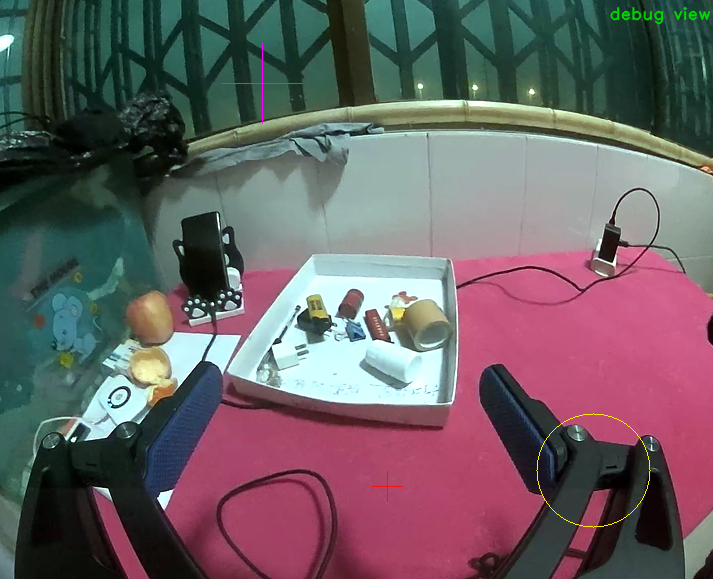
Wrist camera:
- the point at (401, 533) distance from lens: 20 cm.
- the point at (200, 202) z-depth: 53 cm.
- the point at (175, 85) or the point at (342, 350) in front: The point at (342, 350).
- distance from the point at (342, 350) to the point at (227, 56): 74 cm.
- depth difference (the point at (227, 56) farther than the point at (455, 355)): 24 cm.
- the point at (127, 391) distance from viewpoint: 32 cm.
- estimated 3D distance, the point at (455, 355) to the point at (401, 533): 19 cm.
